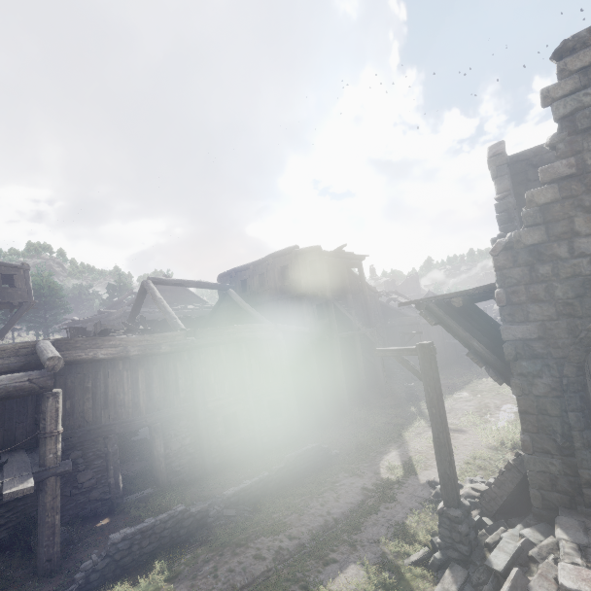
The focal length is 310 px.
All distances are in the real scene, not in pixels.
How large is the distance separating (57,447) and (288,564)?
629 centimetres

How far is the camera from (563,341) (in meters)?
6.50

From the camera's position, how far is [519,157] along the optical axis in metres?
11.4

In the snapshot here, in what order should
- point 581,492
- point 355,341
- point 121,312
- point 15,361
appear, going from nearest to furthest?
point 581,492, point 15,361, point 355,341, point 121,312

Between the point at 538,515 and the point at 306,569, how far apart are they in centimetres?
527

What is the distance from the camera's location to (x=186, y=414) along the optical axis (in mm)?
12240

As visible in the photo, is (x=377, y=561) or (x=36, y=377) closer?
(x=377, y=561)

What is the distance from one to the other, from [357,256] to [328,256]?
2.35m

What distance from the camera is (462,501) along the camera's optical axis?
22.2 ft

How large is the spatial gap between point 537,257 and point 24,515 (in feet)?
47.1

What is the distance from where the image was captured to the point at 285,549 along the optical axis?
24.4 feet

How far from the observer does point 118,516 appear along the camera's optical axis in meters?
9.73

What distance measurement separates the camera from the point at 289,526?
8.27m

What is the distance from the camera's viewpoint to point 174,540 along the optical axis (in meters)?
8.07

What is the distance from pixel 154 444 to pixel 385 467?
332 inches

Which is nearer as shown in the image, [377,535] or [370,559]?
[370,559]

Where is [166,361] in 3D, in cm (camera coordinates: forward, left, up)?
(1228, 504, -258)

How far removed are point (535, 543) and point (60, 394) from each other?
11.4m

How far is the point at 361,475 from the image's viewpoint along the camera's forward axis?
427 inches

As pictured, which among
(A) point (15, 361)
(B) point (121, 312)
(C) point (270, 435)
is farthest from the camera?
(B) point (121, 312)

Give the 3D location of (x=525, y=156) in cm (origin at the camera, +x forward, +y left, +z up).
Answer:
(1129, -844, 507)

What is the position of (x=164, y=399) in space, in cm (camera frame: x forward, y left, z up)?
(1191, 497, -399)

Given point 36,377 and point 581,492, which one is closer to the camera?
point 581,492
